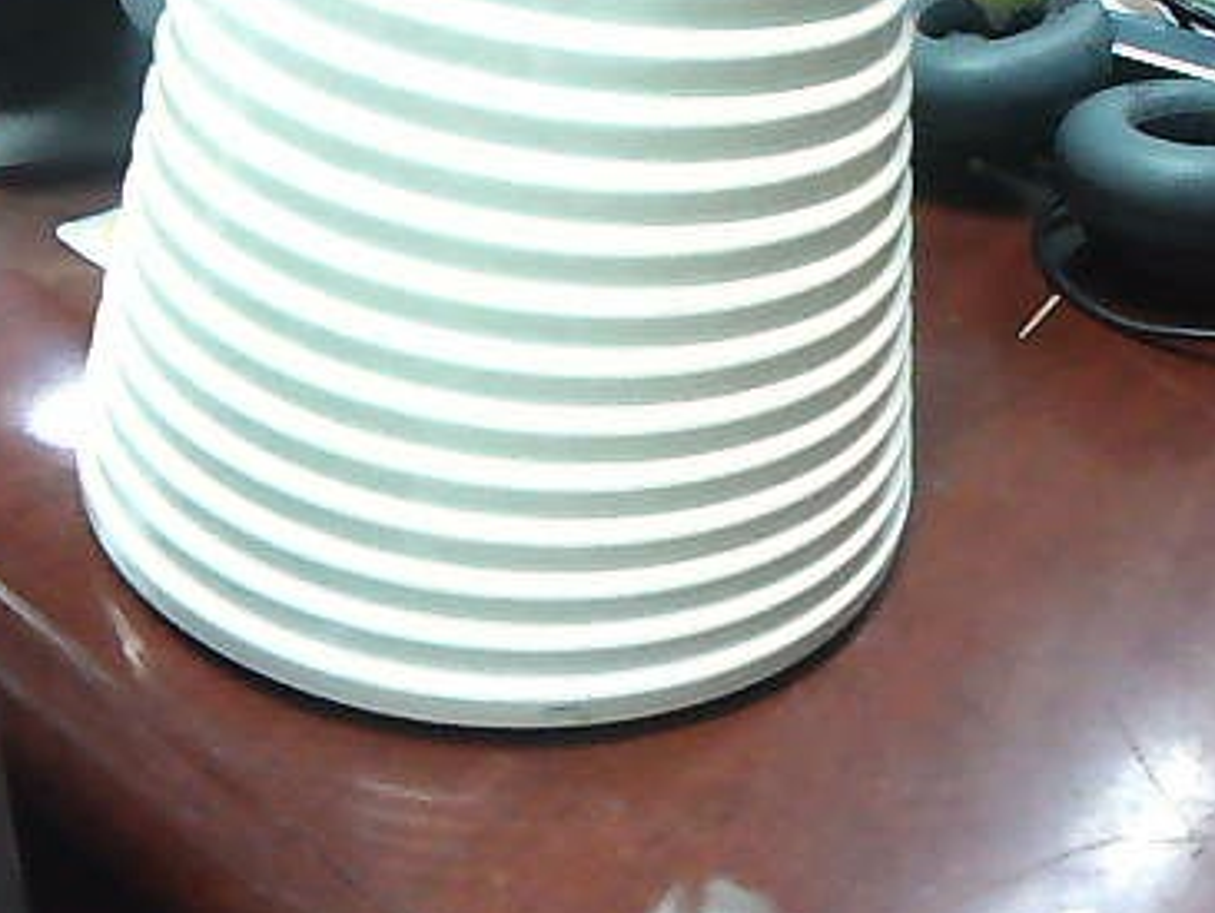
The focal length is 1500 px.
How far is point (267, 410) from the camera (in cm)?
24.0
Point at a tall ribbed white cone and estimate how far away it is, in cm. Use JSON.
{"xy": [522, 144], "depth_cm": 21.3}
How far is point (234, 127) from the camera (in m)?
0.23
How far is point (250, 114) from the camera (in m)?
0.23
